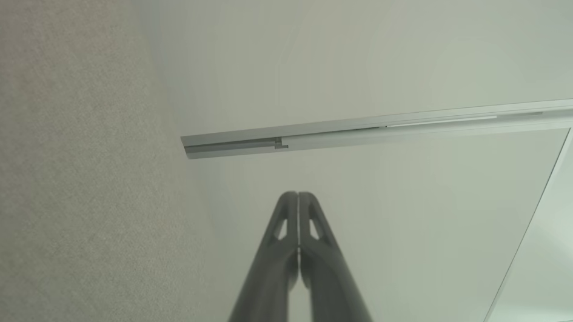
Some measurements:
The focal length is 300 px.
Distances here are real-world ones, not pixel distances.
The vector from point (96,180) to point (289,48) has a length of 508 millimeters.
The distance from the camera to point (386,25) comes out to 616 millimeters.
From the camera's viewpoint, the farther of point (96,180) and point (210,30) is point (210,30).
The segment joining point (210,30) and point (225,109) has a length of 167 millimeters.
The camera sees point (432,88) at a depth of 684 millimeters.
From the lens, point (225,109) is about 705 millimeters away.
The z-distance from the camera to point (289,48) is 641 millimeters.
